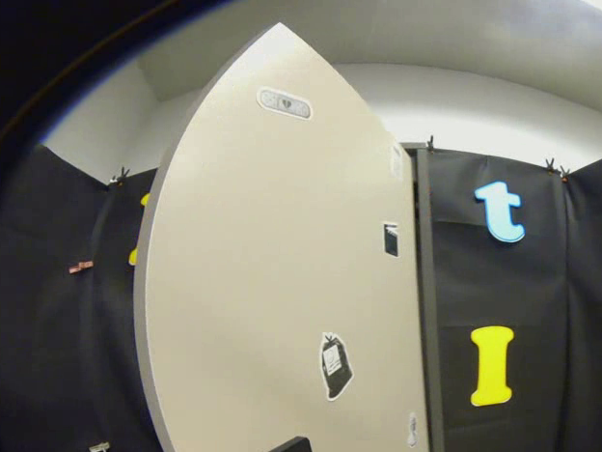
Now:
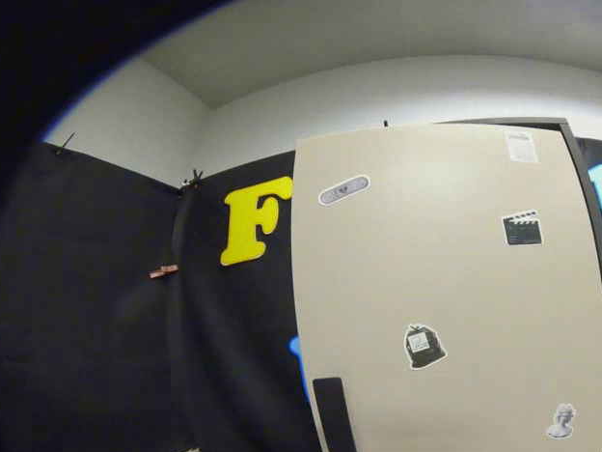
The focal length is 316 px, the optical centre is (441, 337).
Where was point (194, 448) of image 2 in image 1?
[104, 442]
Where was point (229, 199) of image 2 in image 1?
[144, 200]
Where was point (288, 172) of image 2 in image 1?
hidden
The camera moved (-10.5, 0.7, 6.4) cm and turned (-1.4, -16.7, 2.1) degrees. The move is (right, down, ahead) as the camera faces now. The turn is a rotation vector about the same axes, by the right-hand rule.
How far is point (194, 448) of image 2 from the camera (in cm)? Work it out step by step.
Same point in image 1: (104, 442)
Lens distortion: too large to triangulate
Estimated depth ≈ 70.8 cm
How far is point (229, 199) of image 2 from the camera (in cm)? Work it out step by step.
Same point in image 1: (144, 200)
Lens distortion: too large to triangulate
Estimated depth ≈ 75.6 cm
